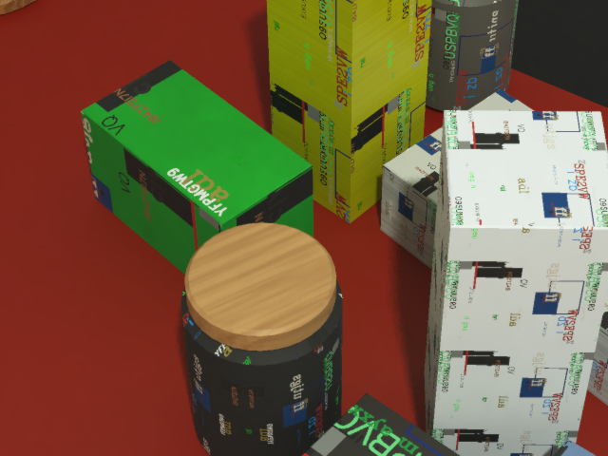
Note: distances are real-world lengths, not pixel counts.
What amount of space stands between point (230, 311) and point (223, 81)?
32.9 cm

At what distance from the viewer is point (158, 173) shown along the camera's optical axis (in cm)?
82.1

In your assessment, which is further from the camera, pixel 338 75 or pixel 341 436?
pixel 338 75

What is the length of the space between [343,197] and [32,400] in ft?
0.729

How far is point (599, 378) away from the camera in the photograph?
0.788 metres

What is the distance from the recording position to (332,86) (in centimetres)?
82.6

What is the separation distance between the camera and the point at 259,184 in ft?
2.666

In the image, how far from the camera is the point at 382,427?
712 mm

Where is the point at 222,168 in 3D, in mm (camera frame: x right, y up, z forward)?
(-46, 34, 822)

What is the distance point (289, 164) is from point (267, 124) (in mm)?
139

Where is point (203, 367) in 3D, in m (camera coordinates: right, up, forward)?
(-0.049, -0.068, 0.714)

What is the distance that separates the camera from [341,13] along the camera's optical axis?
2.569 ft

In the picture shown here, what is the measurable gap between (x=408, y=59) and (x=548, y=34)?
613 millimetres

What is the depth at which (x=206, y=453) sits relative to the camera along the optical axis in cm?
77.9

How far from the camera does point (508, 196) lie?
63.1 centimetres

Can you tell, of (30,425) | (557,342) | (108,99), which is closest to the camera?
(557,342)

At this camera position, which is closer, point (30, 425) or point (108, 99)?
point (30, 425)
